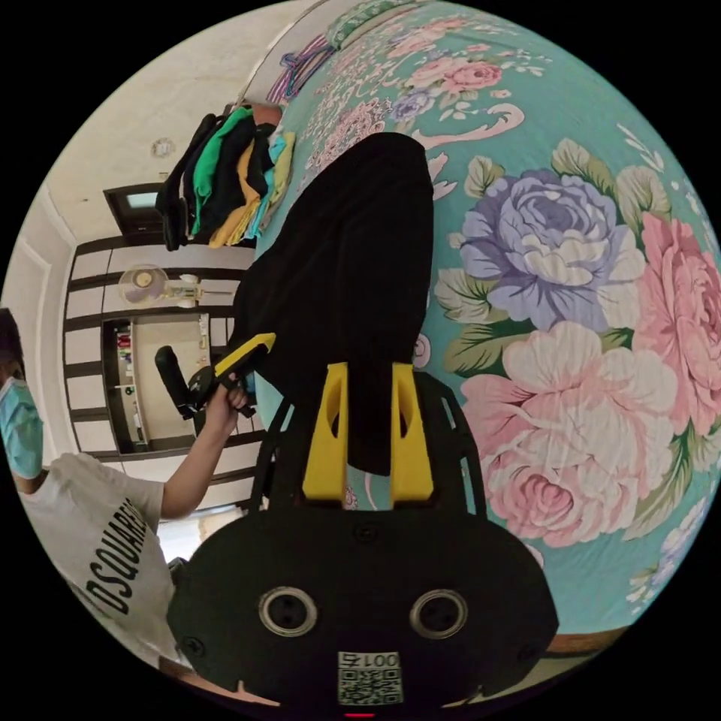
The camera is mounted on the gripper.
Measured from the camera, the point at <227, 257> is 242.2 cm away.
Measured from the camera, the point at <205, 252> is 219.7 cm away.
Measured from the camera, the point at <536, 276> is 10.8 cm away.
